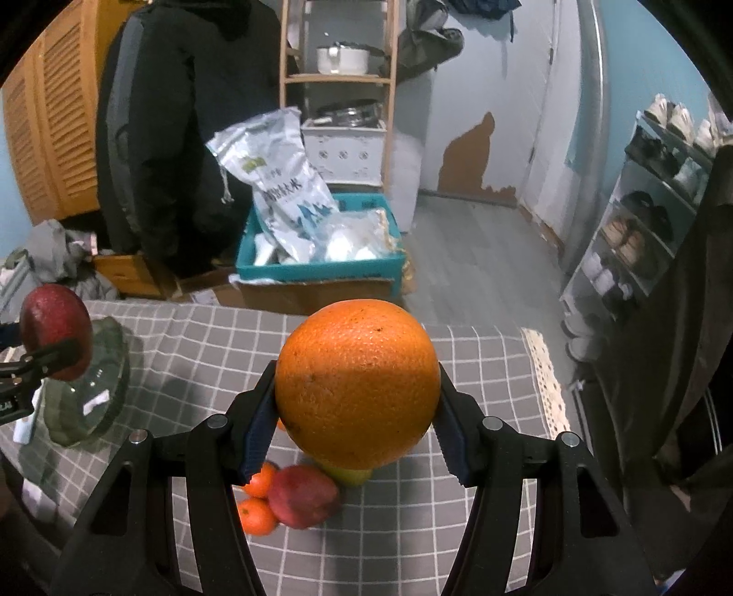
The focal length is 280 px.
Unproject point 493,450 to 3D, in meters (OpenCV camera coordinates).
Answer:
(0.038, 0.042, 0.062)

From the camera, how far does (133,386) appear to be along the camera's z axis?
0.31 m

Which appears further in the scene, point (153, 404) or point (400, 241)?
point (400, 241)

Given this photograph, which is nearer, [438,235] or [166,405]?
[166,405]

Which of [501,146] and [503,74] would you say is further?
[501,146]

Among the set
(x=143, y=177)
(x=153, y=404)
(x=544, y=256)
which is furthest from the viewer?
(x=544, y=256)

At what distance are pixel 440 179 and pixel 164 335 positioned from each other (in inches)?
63.81

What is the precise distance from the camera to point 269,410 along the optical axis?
0.09m

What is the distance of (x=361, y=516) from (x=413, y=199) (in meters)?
1.15

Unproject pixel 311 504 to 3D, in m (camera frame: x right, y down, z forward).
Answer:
(-0.040, 0.193, 0.208)

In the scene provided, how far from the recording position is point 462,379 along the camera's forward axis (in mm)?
365

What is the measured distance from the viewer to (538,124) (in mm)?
1195

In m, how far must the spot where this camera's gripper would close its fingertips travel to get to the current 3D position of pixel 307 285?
0.47

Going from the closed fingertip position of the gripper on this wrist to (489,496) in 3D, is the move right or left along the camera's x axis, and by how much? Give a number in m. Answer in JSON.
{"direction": "right", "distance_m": 0.030}

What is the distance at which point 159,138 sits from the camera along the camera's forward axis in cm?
43.1

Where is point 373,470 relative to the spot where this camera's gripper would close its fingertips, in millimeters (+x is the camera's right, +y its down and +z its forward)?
(21, 169, 160)

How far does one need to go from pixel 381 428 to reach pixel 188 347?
387 millimetres

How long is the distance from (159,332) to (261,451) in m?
0.42

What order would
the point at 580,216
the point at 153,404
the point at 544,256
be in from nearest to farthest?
the point at 153,404, the point at 580,216, the point at 544,256

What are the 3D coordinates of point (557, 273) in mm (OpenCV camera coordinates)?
(1018, -116, 1154)

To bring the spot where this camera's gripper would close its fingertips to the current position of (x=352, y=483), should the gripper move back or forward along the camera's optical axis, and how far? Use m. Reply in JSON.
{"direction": "forward", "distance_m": 0.118}

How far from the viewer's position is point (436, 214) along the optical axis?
145.2 centimetres

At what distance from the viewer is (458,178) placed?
152.7cm

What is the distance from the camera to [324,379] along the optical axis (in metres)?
0.09

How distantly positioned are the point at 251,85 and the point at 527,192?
167.8 cm

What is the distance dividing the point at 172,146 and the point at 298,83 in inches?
19.09

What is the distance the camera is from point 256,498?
0.23m
